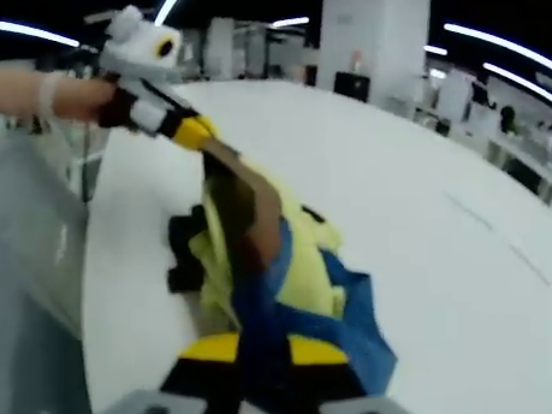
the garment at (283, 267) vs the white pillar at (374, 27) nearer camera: garment
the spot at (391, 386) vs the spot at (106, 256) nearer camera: spot at (391, 386)
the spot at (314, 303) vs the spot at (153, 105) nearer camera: spot at (314, 303)
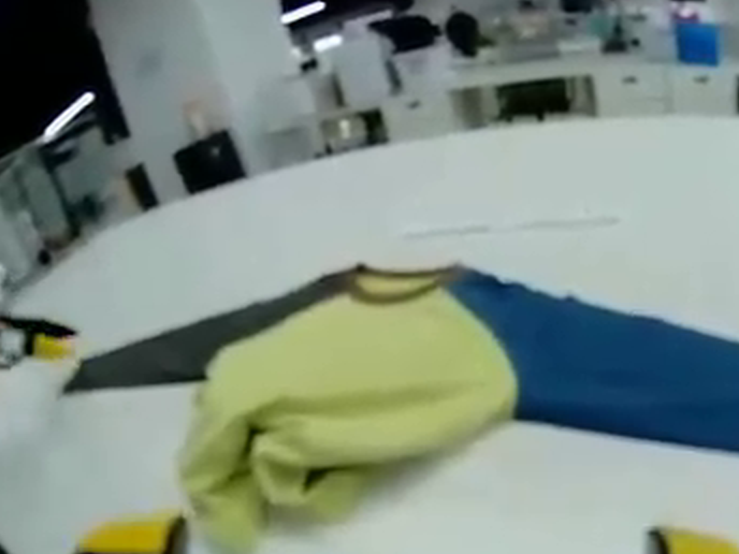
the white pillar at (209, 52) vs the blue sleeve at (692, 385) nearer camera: blue sleeve
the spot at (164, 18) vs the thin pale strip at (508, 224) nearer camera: thin pale strip at (508, 224)
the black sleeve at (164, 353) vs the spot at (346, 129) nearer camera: black sleeve at (164, 353)
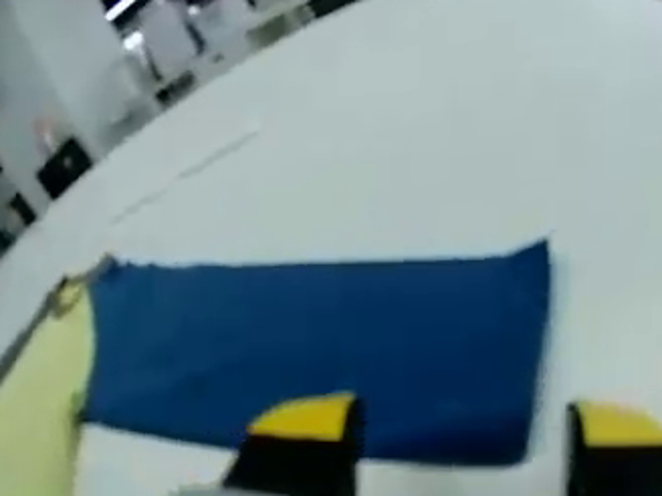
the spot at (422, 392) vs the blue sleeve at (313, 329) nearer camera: spot at (422, 392)
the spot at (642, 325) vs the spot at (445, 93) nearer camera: spot at (642, 325)
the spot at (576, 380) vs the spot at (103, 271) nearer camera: spot at (576, 380)
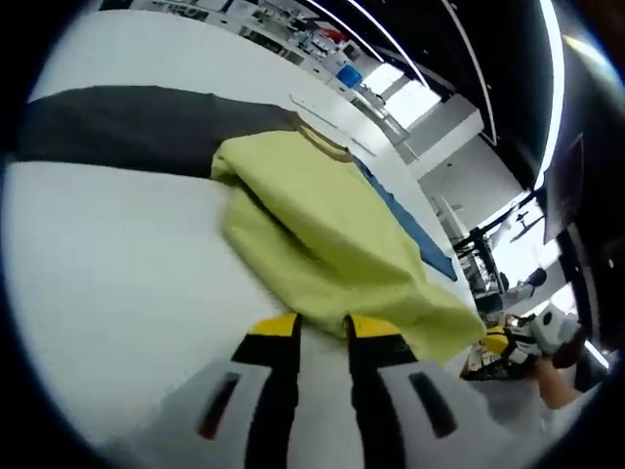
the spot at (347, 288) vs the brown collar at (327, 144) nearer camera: spot at (347, 288)
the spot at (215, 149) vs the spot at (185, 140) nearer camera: spot at (185, 140)
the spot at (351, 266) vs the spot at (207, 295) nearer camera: spot at (207, 295)
